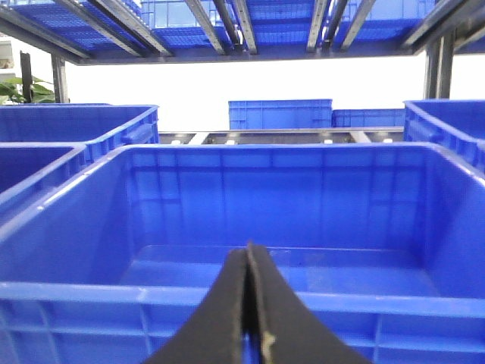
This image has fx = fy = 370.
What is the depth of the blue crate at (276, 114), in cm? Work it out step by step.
Physical span ≈ 41.8 cm
Edge pixels: (230, 115), (331, 113)
Span in the image = sqrt((331 - 230)^2 + (115 - 113)^2) = 101 px
Distance from the camera = focal length * physical span / span in the image = 370 * 41.8 / 101 = 153.1 cm
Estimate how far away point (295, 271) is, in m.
0.500
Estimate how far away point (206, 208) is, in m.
0.542
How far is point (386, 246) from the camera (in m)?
0.534
